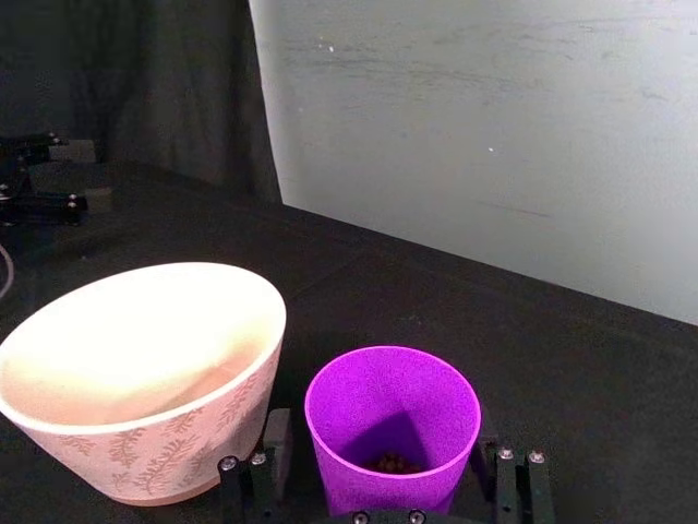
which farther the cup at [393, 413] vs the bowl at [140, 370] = The bowl.
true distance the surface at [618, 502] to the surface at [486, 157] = 55 centimetres.
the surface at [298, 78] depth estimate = 85 centimetres.
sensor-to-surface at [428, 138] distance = 73 centimetres.
